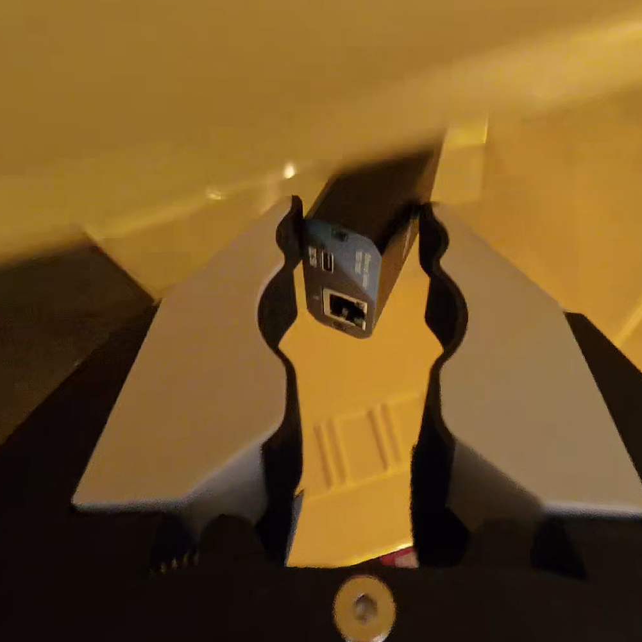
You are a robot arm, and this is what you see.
the point at (74, 375) observed depth	3.3 inches.
the point at (609, 496) observed depth	2.5 inches.
the point at (251, 238) observed depth	4.5 inches.
